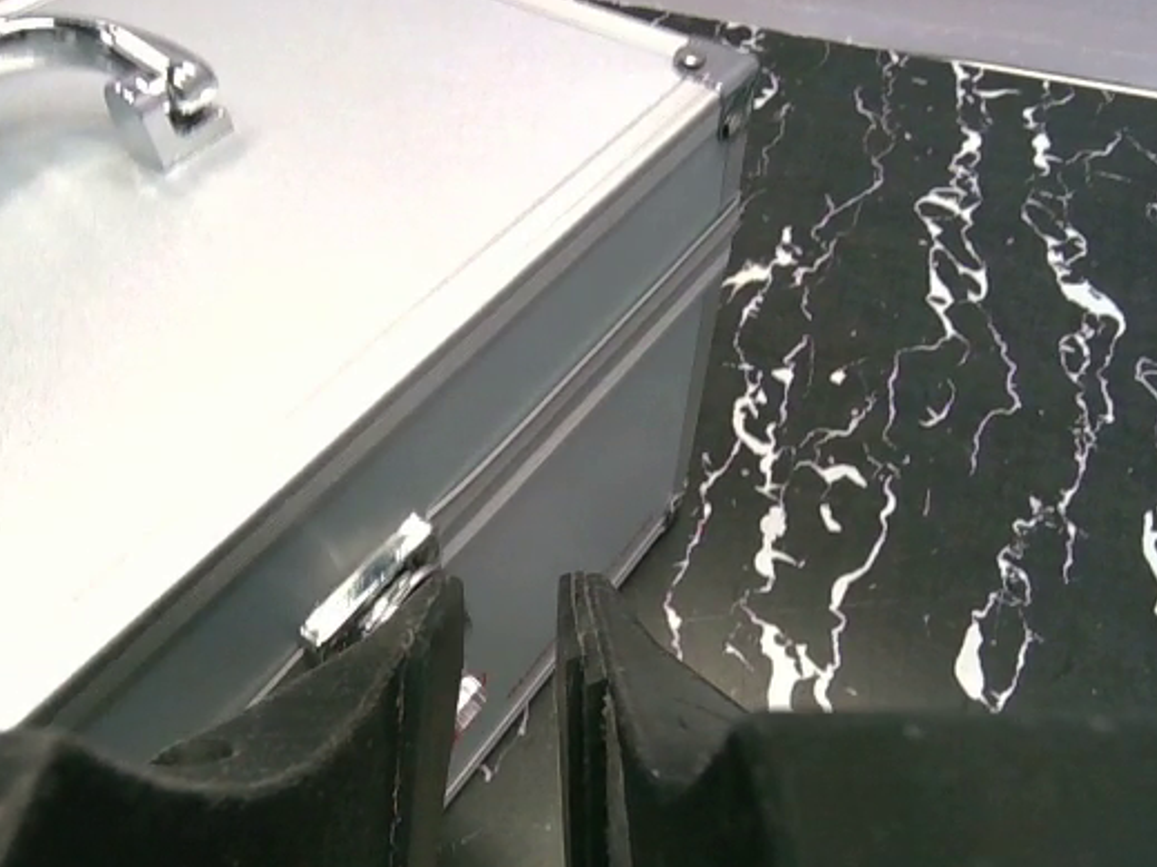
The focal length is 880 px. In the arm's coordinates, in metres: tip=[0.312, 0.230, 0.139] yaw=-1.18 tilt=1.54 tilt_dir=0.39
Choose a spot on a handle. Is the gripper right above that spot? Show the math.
Handle: pixel (163, 108)
Spot straight below the gripper: (540, 816)
Offset right in the image ≈ -0.059 m
Offset up in the image ≈ 0.072 m
Image right, in the arm's axes = (cos(yaw), sin(yaw)) = (cos(-1.18), sin(-1.18)) = (0.381, -0.925)
Image up, in the arm's axes = (-sin(yaw), cos(yaw)) = (0.925, 0.381)
Move = offset right × image right + offset up × image up = -0.059 × (0.381, -0.925) + 0.072 × (0.925, 0.381) = (0.044, 0.082) m
Target = tip + move = (0.312, 0.230) + (0.044, 0.082) = (0.356, 0.312) m
Length of the move = √(0.044² + 0.082²) = 0.093 m
Lined up (within 0.02 m)? 0.093 ≥ 0.02, so no
